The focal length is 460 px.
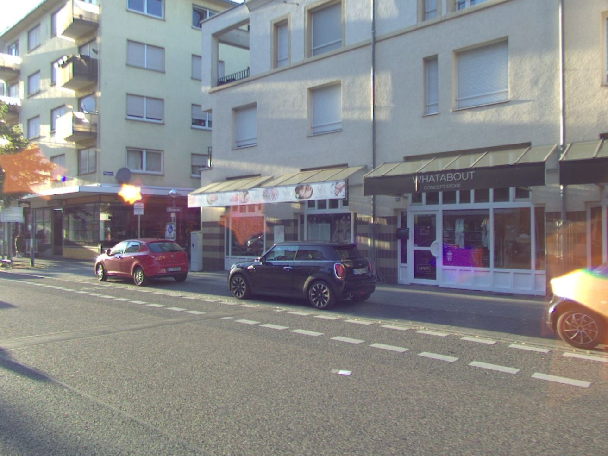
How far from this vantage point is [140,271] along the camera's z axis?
14141 millimetres

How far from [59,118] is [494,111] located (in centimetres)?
2704

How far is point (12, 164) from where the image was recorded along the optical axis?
74.1 ft

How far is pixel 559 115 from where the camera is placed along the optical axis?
11.1 metres

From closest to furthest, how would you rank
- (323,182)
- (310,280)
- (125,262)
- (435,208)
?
(310,280)
(435,208)
(125,262)
(323,182)

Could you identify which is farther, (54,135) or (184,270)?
(54,135)

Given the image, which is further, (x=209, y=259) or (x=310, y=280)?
(x=209, y=259)

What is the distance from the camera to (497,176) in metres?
10.7

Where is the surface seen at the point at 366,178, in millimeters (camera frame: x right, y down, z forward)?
(1957, -1507, 14471)

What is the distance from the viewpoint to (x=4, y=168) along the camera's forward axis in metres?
22.0

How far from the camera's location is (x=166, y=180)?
27.7 m

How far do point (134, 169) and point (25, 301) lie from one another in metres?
17.6

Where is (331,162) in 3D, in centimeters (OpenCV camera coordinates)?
(91, -212, 1532)

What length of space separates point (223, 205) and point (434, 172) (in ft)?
26.4

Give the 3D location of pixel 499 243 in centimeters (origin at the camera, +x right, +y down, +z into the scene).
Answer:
(517, 41, 1240)

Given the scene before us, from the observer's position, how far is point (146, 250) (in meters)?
14.2

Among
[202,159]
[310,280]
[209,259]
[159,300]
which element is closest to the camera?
[310,280]

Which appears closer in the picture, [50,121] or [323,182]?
[323,182]

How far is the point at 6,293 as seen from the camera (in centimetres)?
1159

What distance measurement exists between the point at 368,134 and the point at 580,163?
243 inches

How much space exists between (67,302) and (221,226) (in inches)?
360

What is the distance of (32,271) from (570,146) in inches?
839

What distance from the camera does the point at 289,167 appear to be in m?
16.5
